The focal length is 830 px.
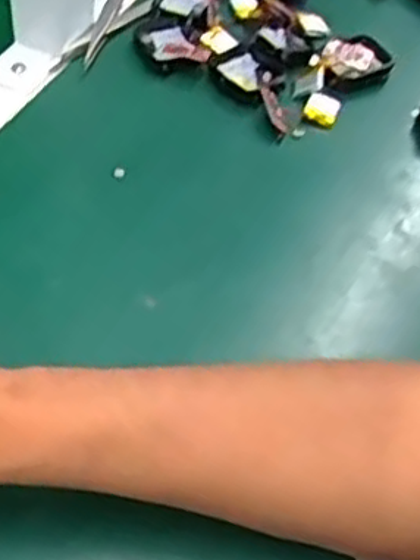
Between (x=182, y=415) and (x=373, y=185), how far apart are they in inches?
9.44

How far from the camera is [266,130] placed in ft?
1.74

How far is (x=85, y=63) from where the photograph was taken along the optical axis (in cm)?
55.2

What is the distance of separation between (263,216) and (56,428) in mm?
213

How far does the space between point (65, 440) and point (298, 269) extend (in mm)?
196

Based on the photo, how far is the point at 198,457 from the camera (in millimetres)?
319

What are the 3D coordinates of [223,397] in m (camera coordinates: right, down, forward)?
(0.006, 0.047, 0.335)

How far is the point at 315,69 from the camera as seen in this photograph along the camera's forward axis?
55.4 centimetres

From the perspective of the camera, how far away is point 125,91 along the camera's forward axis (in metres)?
0.54

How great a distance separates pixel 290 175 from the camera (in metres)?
0.51

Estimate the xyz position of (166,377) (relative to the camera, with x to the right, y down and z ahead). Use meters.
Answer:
(-0.018, 0.040, 0.344)

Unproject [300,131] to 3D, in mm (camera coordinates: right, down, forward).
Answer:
(53, -86, 535)

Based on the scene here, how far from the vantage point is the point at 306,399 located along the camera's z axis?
340 millimetres

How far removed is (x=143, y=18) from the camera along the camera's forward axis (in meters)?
0.58

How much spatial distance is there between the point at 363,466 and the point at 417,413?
0.098 ft

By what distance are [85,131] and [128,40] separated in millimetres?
86

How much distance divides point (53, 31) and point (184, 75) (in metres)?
0.09

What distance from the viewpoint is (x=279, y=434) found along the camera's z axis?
12.80 inches
